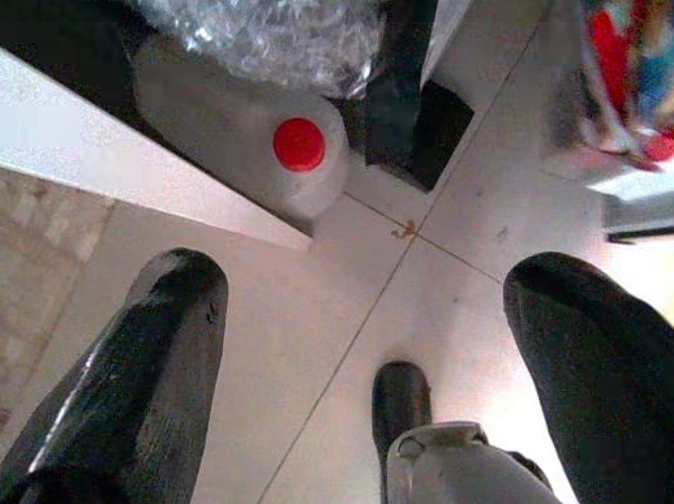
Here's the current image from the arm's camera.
Measured from the camera, the closer of point (540,54) and point (167,379) is point (167,379).
Point (304,456) has a depth from the camera of 67 centimeters.
Point (558,326) has a depth from the camera of 9 centimeters.
The scene depth at point (327,263) is 67 centimeters.
From where the picture was taken, point (33,246) is about 71 centimeters away.
